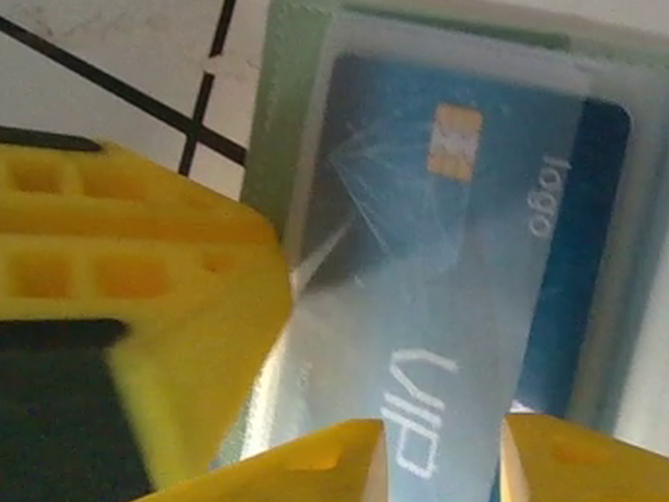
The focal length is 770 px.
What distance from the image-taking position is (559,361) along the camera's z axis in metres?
0.110

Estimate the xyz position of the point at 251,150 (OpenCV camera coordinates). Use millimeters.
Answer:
(-16, -20, 155)

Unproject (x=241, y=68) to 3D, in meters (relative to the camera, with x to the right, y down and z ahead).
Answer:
(-0.019, -0.038, 0.159)

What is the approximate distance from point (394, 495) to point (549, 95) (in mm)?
70

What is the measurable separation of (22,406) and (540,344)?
0.069 meters

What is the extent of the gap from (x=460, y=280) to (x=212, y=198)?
48 mm

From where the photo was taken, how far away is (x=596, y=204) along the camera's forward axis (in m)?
0.105

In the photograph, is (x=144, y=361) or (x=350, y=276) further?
(x=350, y=276)

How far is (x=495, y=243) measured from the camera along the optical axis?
0.378 ft

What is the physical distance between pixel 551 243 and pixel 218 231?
0.056 meters

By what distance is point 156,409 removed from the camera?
110 millimetres

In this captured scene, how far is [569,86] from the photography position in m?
0.110

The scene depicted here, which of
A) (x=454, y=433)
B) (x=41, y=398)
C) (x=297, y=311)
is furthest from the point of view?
(x=297, y=311)

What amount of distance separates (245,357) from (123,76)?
89 millimetres

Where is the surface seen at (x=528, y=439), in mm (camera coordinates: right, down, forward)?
(21, 20, 82)

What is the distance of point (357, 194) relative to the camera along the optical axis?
132 millimetres

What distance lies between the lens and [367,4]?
137 mm

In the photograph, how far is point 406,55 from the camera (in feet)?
0.427

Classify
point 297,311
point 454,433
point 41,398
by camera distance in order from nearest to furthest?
1. point 41,398
2. point 454,433
3. point 297,311

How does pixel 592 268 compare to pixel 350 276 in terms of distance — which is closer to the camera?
pixel 592 268

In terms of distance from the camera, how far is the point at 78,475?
11.1 centimetres

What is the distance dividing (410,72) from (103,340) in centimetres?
6.3
